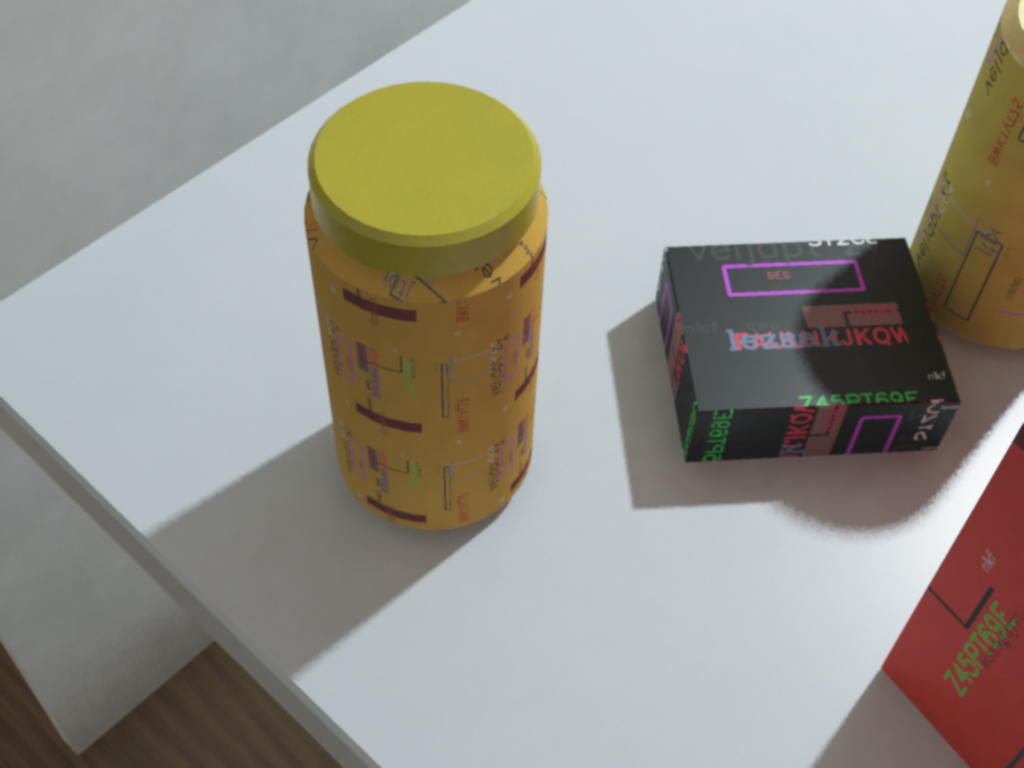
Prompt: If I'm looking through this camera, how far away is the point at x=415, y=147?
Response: 345 mm.

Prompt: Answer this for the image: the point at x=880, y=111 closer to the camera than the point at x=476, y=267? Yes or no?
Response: No.

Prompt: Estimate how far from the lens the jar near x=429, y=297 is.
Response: 340 mm.

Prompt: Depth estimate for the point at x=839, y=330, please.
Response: 454 mm.

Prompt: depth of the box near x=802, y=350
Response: 449 mm.

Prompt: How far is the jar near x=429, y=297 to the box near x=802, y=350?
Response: 161 mm.

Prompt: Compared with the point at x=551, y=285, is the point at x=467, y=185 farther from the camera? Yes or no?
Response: No.

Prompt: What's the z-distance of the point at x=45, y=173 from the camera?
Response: 697 mm.

